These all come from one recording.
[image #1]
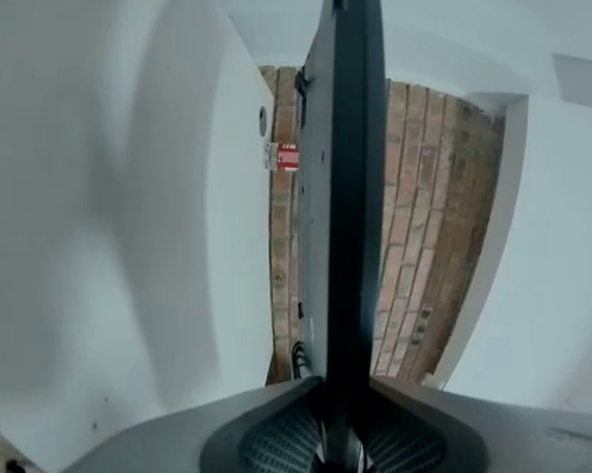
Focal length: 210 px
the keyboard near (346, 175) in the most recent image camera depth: 7 centimeters
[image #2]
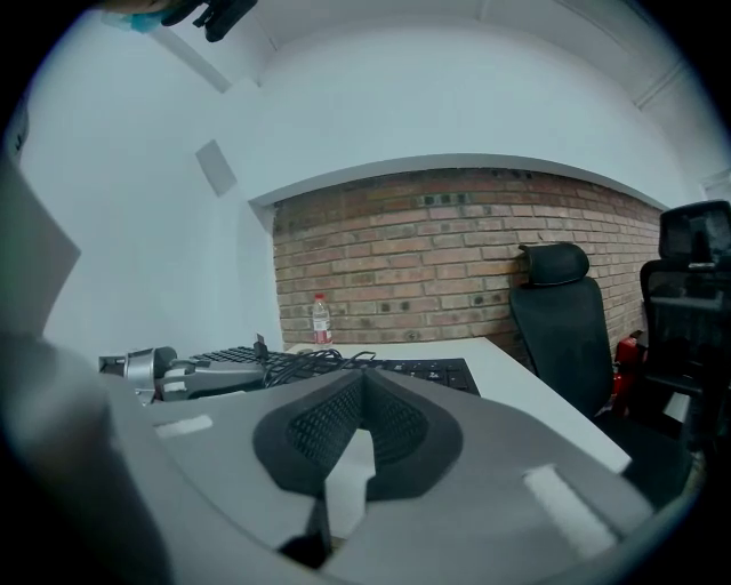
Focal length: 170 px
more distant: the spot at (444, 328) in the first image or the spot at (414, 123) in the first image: the spot at (444, 328) in the first image
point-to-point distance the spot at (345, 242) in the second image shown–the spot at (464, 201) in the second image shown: 57 centimeters
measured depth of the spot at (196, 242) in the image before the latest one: 27 centimeters
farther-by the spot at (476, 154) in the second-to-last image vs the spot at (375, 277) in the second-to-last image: 49 centimeters
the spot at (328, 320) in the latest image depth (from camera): 72 centimeters
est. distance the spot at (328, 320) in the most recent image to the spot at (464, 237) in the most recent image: 68 centimeters
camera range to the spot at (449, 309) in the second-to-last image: 69 centimeters
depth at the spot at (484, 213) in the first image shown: 60 centimeters
